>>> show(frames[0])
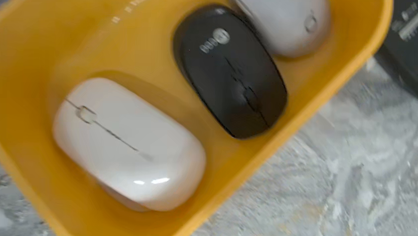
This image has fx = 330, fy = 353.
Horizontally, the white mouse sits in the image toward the left.
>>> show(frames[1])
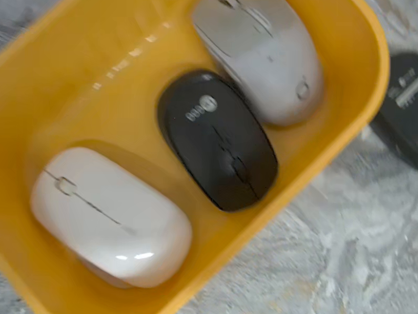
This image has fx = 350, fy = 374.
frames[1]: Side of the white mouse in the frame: left.
